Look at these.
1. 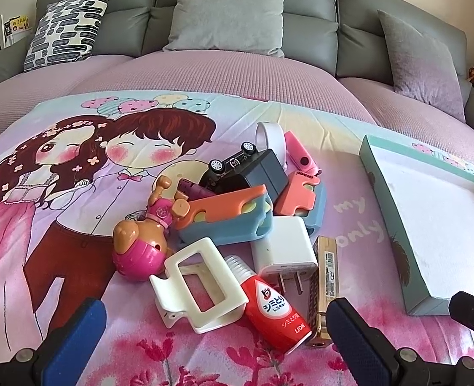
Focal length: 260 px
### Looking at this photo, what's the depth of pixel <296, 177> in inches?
about 9.4 in

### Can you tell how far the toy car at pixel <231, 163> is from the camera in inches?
about 9.0 in

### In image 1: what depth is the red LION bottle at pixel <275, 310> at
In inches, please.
about 5.5 in

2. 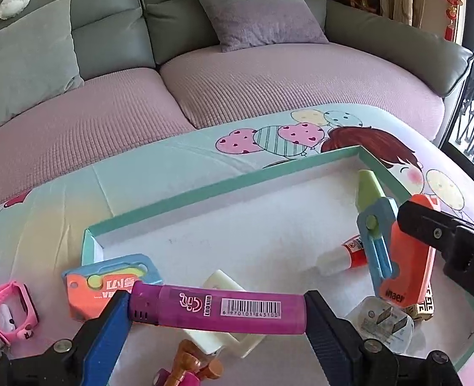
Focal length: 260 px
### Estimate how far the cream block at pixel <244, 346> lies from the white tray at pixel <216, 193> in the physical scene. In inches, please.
about 5.2 in

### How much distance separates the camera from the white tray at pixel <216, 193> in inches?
about 8.9 in

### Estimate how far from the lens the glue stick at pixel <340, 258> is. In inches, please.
about 7.0 in

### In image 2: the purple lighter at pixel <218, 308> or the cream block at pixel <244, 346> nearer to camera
the purple lighter

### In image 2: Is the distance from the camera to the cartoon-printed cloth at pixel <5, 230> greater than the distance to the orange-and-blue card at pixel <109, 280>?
yes

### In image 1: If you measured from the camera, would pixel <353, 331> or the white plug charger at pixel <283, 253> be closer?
pixel <353, 331>

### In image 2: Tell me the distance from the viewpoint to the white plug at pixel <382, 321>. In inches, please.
about 4.7 in

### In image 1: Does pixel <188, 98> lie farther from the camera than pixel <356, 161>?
yes

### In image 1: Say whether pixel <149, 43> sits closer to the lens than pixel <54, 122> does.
no

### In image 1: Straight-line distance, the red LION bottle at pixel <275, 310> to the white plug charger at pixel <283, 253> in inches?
about 1.5 in

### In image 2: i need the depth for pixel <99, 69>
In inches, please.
about 26.8 in

